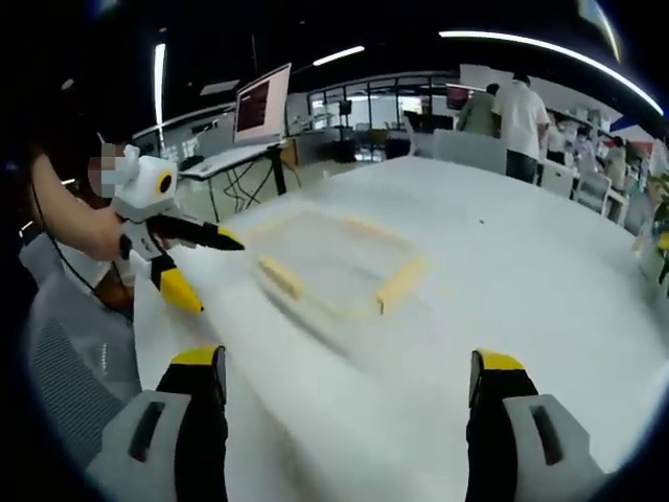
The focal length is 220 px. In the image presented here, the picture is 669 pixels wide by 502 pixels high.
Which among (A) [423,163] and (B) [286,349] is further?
(A) [423,163]

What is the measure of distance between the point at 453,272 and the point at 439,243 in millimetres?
76

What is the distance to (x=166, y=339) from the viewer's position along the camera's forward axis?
0.20 meters

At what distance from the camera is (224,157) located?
54.5cm

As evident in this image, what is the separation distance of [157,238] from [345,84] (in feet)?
18.90

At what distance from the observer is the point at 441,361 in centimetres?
17.3

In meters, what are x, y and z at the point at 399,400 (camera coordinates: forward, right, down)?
(0.150, 0.046, 0.119)

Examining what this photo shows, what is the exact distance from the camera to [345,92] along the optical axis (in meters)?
4.32

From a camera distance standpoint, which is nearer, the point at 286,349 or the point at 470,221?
the point at 286,349

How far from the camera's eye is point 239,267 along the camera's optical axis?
0.33 metres

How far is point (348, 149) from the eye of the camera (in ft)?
14.91

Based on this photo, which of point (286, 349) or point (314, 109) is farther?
point (314, 109)

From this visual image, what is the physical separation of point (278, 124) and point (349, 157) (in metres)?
4.45

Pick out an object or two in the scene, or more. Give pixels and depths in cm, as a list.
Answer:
- laptop (260, 105): 55.2 cm

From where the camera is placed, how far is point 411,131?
87.79 inches

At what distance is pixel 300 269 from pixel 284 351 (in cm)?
13.4

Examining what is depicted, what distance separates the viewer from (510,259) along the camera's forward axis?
0.919 feet

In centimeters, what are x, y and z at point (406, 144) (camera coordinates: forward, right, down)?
(373.8, 119.5, -208.9)
